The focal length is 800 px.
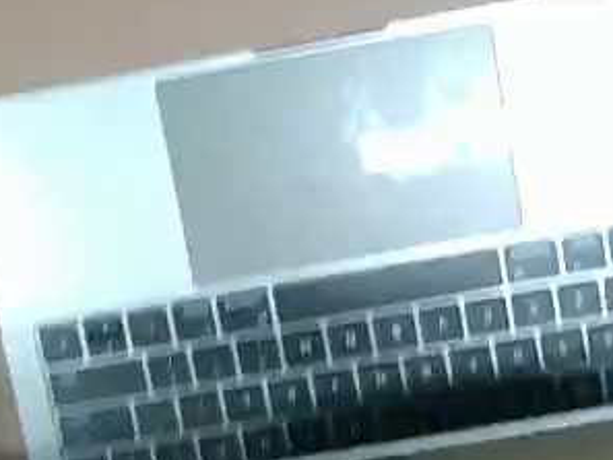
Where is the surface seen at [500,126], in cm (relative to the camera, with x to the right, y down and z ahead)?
(7.8, -4.1, 32.0)

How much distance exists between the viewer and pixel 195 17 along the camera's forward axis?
1.116ft

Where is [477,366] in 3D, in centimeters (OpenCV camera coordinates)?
(7.1, 5.6, 32.0)

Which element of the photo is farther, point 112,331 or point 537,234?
point 112,331

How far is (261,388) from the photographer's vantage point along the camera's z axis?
0.33 metres

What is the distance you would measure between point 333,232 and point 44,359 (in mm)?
133

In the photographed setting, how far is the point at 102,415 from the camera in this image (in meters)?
0.34

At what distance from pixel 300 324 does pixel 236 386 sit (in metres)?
0.04

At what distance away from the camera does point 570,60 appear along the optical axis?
0.32 m

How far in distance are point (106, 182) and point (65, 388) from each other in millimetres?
88

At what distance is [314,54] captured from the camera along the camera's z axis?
1.082ft

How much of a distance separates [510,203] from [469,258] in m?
0.03

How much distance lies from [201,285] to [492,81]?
0.14 meters

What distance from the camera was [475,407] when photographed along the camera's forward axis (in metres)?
0.32

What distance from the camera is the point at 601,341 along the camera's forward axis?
1.031ft

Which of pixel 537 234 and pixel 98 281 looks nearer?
pixel 537 234

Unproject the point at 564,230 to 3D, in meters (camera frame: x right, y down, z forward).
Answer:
(0.105, 0.000, 0.317)

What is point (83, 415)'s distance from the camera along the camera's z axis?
0.34 metres

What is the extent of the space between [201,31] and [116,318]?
4.83 inches

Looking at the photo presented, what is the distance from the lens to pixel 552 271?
317 mm
